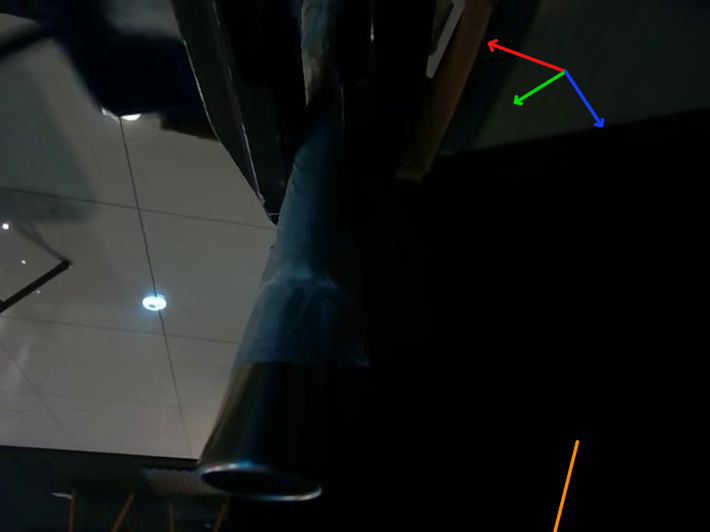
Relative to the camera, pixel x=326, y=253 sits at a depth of 0.069 m.
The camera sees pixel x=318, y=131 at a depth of 0.077 m.
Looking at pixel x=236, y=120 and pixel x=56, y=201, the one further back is pixel x=56, y=201.
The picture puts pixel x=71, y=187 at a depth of 0.984 m.
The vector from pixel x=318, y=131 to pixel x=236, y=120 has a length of 0.014 m.
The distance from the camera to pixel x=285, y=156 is 0.074 m.
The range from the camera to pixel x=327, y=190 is 0.072 m.
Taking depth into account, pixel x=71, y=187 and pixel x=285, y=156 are 1.106 m apart.
